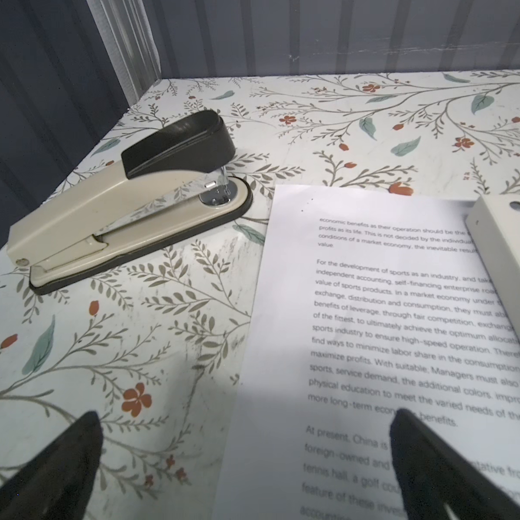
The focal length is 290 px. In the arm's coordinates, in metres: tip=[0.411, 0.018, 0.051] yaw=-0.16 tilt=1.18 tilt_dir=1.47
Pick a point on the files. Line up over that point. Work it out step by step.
Files: at (391, 315)
Spot straight below the gripper: (254, 452)
Offset right in the image ~ 0.072 m
Offset up in the image ~ 0.055 m
Image right, in the arm's axes = (cos(yaw), sin(yaw)) = (cos(-0.16), sin(-0.16)) = (0.987, -0.159)
Image up, in the arm's axes = (-sin(yaw), cos(yaw)) = (0.159, 0.987)
Move = offset right * image right + offset up * image up = 0.072 * (0.987, -0.159) + 0.055 * (0.159, 0.987) = (0.080, 0.043) m
Target = tip + move = (0.411, 0.018) + (0.080, 0.043) = (0.491, 0.061) m
Distance to move = sqrt(0.080**2 + 0.043**2) = 0.091 m
Lined up before moving (within 0.02 m)? 0.091 >= 0.02, so no
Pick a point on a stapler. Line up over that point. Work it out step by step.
Stapler: at (126, 202)
Spot straight below the gripper: (254, 452)
Offset right in the image ~ -0.070 m
Offset up in the image ~ 0.116 m
Image right, in the arm's axes = (cos(yaw), sin(yaw)) = (cos(-0.16), sin(-0.16)) = (0.987, -0.159)
Image up, in the arm's axes = (-sin(yaw), cos(yaw)) = (0.159, 0.987)
Move = offset right * image right + offset up * image up = -0.070 * (0.987, -0.159) + 0.116 * (0.159, 0.987) = (-0.051, 0.126) m
Target = tip + move = (0.411, 0.018) + (-0.051, 0.126) = (0.360, 0.144) m
Distance to move = sqrt((-0.051)**2 + 0.126**2) = 0.136 m
Lined up before moving (within 0.02 m)? 0.136 >= 0.02, so no
